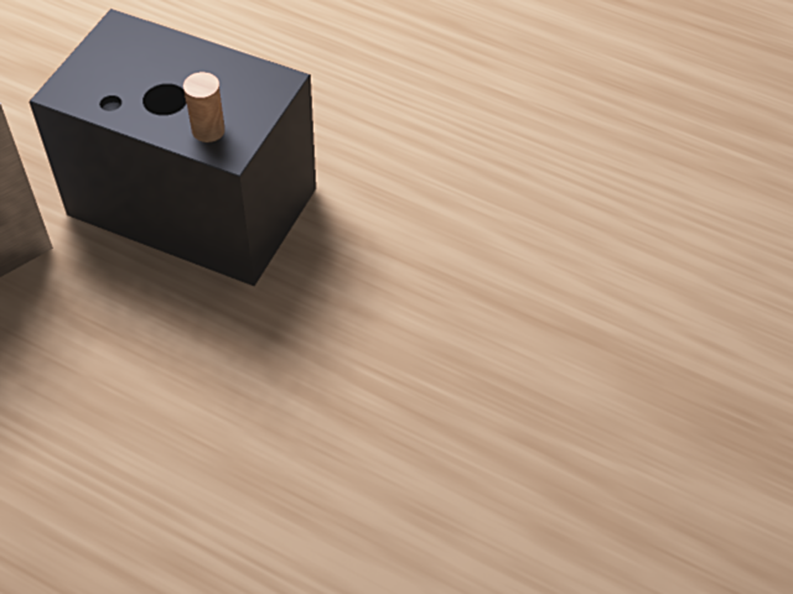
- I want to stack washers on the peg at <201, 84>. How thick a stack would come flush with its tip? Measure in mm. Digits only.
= 26
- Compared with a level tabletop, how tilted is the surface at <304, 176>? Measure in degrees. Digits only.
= 90
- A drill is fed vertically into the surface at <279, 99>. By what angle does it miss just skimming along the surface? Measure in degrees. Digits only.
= 90
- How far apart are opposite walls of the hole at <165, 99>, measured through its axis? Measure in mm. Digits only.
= 20
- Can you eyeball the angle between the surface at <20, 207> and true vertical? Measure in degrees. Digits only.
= 0
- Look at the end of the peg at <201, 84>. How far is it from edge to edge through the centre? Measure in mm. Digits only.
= 14
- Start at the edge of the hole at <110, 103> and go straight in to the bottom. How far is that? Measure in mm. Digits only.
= 4
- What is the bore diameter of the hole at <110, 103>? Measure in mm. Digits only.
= 10
